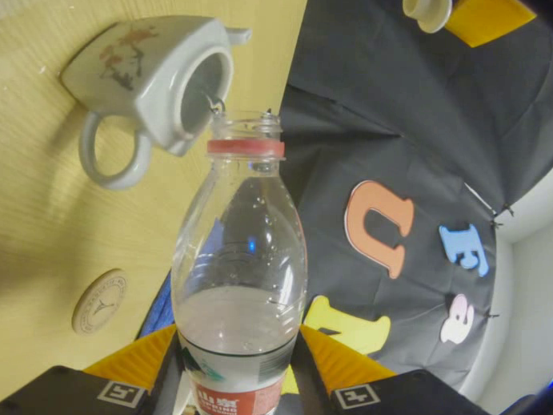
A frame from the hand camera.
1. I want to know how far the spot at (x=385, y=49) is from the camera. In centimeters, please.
Roughly 67.8 cm
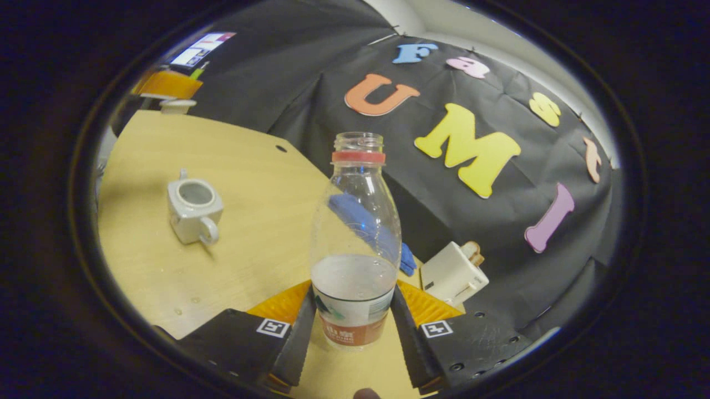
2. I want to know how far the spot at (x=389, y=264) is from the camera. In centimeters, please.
Roughly 9.9 cm
